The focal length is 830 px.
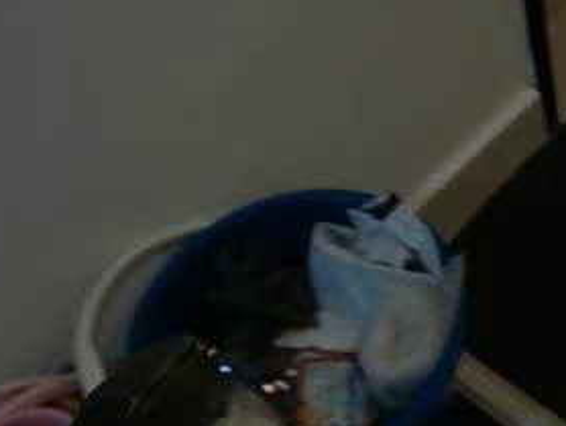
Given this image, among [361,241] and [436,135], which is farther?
[436,135]

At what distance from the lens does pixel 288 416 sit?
75.0 cm

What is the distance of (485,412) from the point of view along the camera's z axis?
36.15 inches

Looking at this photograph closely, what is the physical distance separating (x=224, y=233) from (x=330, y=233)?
0.337 feet

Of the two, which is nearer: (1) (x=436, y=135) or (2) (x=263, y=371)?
(2) (x=263, y=371)

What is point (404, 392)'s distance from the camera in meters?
0.685

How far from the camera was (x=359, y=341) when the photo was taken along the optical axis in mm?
710

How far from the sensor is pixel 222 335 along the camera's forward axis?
786mm

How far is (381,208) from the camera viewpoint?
2.535 ft

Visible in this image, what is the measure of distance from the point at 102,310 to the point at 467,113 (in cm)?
50.8

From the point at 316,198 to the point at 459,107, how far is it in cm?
29.3

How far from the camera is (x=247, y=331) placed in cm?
76.8

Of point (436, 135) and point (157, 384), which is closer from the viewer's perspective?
point (157, 384)

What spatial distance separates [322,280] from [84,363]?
22.2 cm

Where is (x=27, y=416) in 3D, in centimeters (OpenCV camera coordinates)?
(-19.5, 15.8, 66.9)

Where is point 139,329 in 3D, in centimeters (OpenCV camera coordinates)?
(-12.6, 10.5, 76.9)

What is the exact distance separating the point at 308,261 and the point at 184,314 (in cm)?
12.8

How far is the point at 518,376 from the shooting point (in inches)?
36.60

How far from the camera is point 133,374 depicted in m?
0.098

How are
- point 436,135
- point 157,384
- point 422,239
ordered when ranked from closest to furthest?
1. point 157,384
2. point 422,239
3. point 436,135

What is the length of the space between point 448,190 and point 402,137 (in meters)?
0.123

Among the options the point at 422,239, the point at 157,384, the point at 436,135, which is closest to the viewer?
the point at 157,384

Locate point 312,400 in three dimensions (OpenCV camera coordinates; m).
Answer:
(0.027, 0.168, 0.742)
